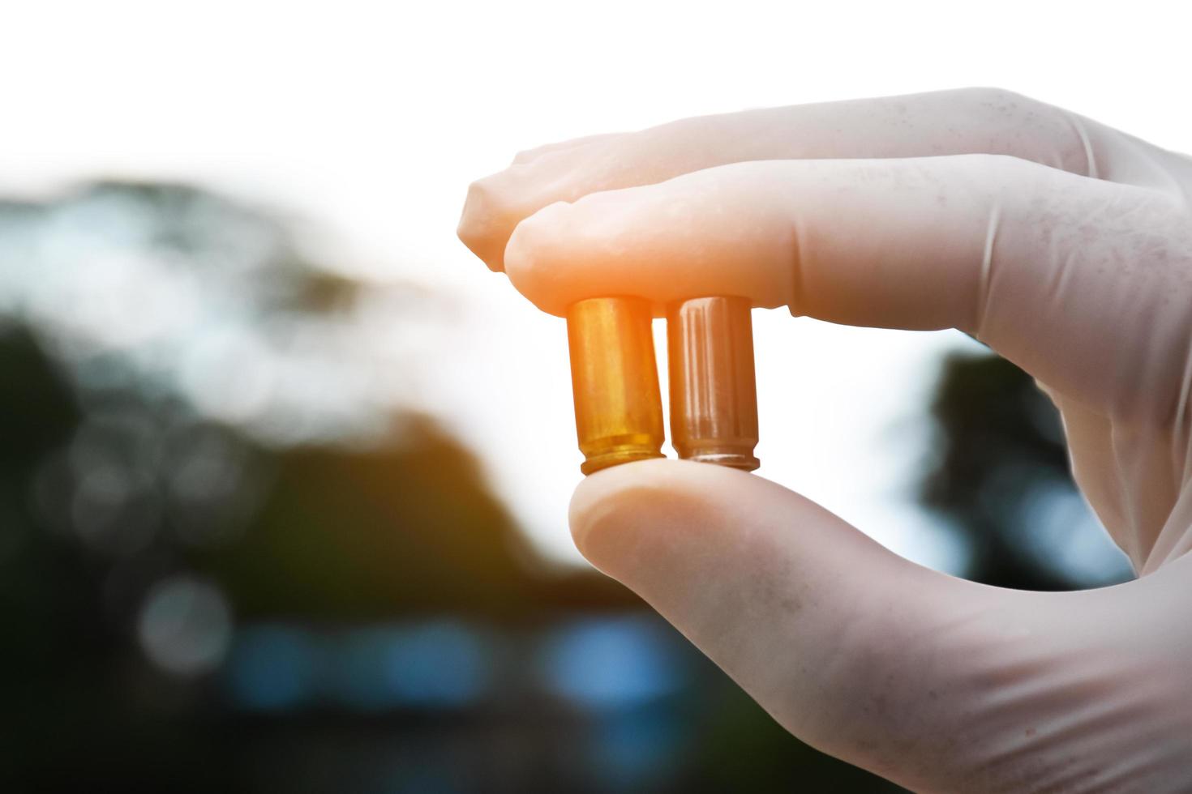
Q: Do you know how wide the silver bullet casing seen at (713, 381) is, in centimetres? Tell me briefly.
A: 0.9 cm, roughly.
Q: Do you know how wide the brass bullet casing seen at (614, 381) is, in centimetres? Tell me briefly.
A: 1.0 cm, roughly.
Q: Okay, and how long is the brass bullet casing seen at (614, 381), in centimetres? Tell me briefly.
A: Roughly 1.8 cm at its longest.
